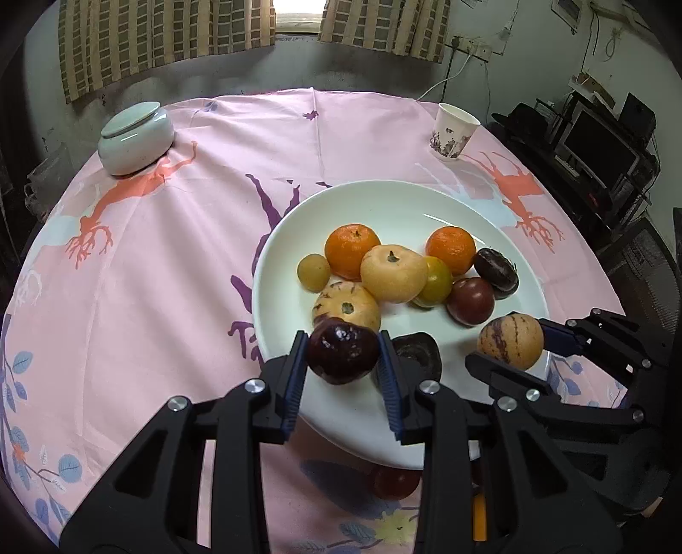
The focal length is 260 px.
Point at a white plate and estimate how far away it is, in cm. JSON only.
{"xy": [403, 212], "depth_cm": 25.9}
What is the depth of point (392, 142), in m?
0.380
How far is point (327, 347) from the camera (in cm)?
10.7
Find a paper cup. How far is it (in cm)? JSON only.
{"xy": [455, 125], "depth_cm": 31.9}
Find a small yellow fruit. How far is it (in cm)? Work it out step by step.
Pixel: (313, 270)
Opposite edges: (302, 284), (326, 260)
Size in the image = √((326 - 302)² + (284 - 260)²) = 34 px
True size ≈ 2.5 cm
Distance = focal length · true size / size in the image = 260 · 2.5 / 34 = 19.1 cm
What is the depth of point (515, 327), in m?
0.117
